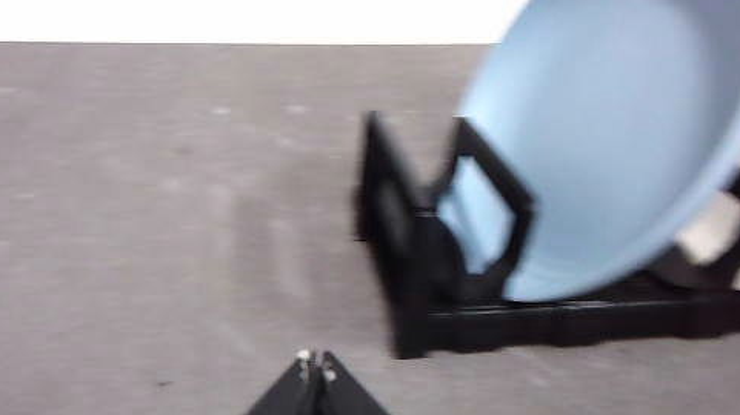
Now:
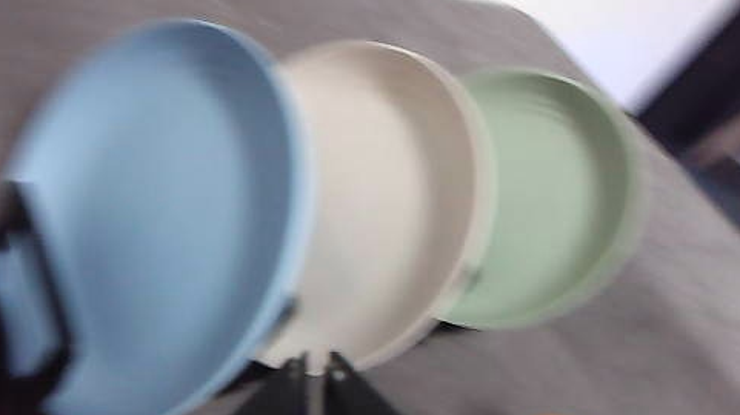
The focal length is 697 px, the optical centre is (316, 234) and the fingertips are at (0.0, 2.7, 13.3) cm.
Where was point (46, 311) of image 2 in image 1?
[499, 202]
